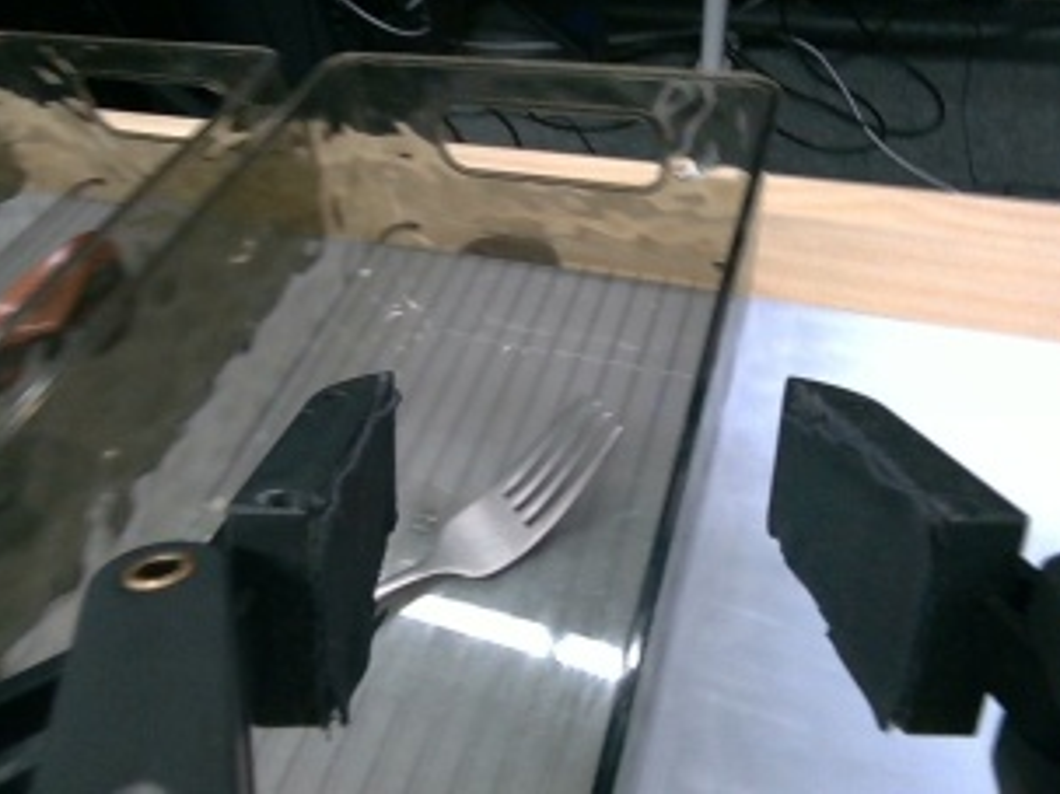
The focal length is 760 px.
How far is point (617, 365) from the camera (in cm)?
25.5
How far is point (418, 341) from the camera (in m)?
0.275
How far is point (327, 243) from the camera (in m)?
0.286
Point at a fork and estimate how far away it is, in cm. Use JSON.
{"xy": [516, 508], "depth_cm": 22.5}
